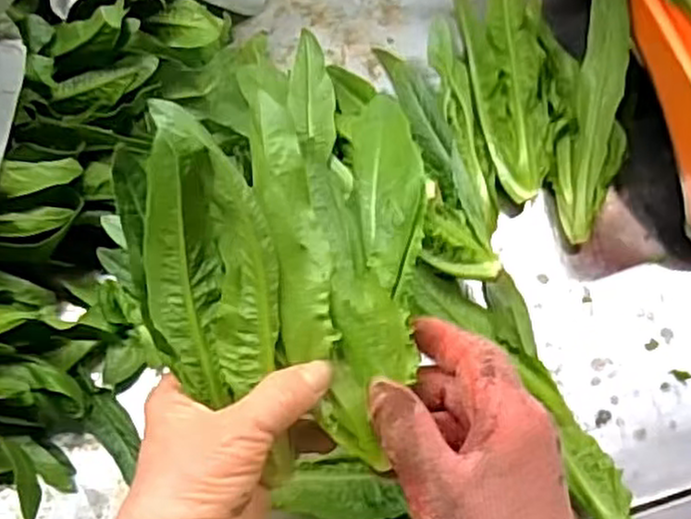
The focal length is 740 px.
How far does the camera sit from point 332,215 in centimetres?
37.4

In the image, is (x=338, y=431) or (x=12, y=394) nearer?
(x=338, y=431)

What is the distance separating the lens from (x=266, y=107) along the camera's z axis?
347mm

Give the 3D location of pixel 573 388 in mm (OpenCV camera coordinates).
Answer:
(158, 90, 523)

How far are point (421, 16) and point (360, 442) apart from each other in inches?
15.32

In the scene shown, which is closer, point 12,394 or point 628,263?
point 12,394

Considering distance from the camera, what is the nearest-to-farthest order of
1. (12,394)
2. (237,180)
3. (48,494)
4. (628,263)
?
(237,180)
(12,394)
(48,494)
(628,263)

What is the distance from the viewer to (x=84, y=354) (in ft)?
1.602

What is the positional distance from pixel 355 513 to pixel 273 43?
36.4 centimetres

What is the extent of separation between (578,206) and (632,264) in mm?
67

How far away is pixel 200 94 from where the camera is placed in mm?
500

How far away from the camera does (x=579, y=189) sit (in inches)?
21.69

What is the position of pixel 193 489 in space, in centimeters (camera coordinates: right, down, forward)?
(-6.2, 9.5, 29.6)

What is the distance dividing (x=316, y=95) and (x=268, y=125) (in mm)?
167

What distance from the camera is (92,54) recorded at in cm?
46.8

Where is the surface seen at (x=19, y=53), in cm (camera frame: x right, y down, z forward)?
(-20.2, -12.8, 45.1)

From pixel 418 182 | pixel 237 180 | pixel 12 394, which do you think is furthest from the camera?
pixel 12 394

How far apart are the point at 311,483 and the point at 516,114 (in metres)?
0.300

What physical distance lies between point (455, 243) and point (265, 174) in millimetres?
190

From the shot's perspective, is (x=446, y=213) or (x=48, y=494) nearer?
(x=48, y=494)

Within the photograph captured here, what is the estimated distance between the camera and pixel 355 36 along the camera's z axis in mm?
606

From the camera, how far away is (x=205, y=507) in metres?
0.295

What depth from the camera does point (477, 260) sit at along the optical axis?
50.4 cm
